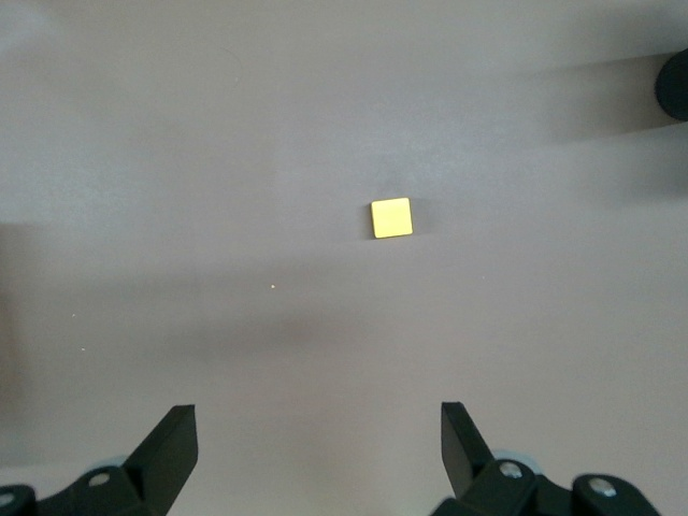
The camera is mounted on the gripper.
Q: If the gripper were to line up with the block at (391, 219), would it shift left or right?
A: right
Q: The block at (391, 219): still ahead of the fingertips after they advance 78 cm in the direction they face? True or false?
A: False.
